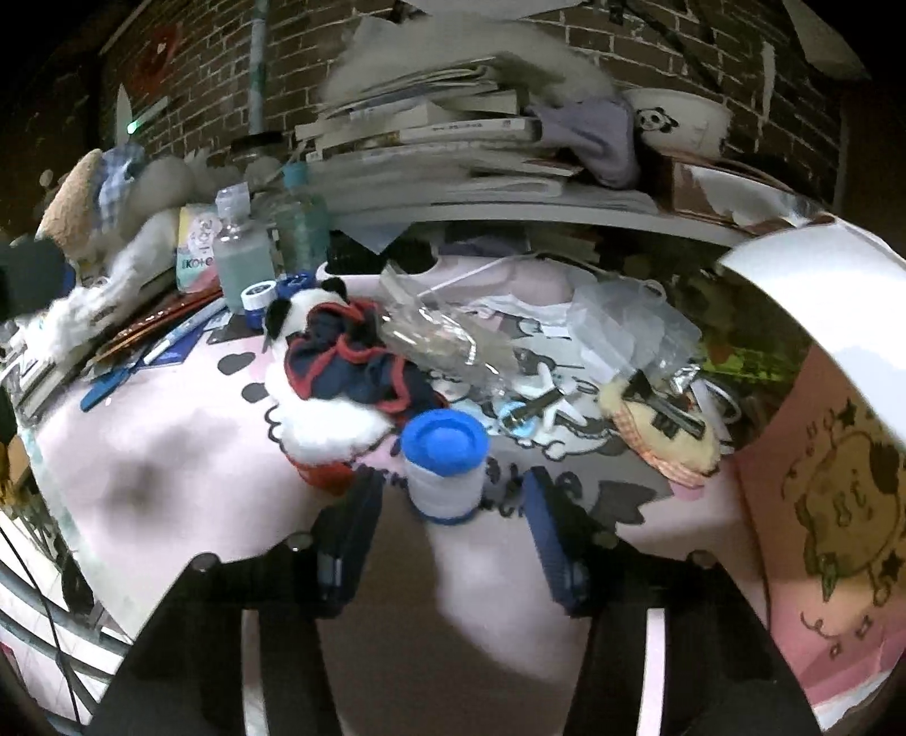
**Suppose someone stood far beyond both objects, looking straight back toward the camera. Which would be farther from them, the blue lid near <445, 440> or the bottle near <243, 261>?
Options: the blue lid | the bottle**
the blue lid

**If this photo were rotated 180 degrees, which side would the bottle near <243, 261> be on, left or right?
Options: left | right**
right

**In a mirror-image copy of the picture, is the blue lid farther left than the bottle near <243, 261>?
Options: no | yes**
yes

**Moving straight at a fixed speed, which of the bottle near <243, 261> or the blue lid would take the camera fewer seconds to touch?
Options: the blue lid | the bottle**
the blue lid

